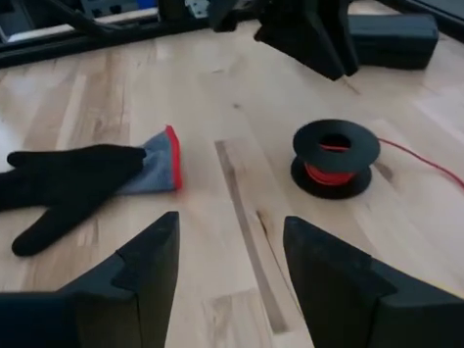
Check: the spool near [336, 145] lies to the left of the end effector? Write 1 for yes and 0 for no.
0

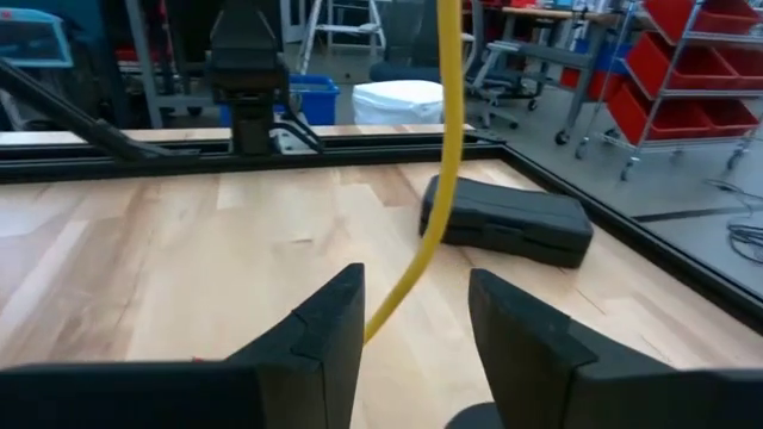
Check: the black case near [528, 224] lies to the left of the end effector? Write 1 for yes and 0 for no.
0

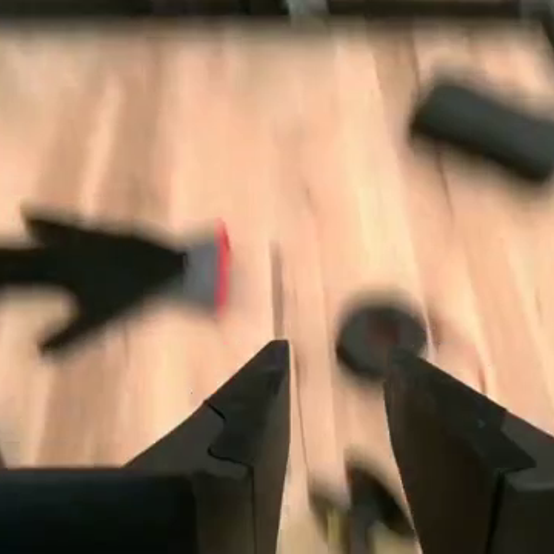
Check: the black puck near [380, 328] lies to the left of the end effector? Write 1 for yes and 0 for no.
0

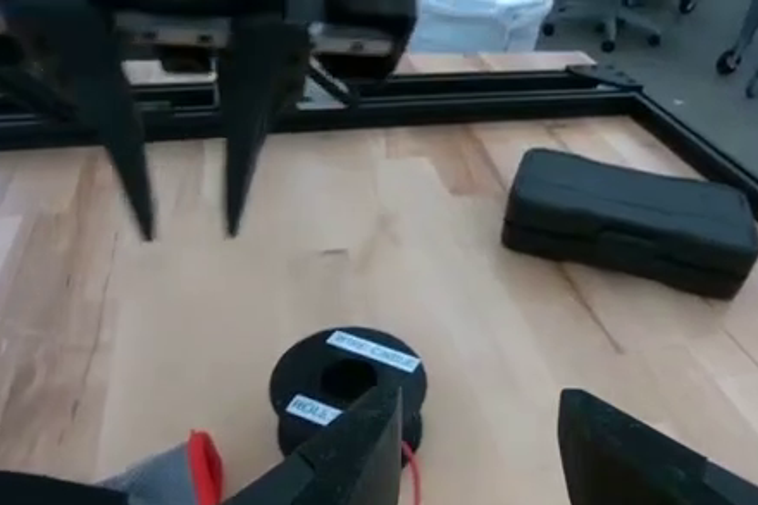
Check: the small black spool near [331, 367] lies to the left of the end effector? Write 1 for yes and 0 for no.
1

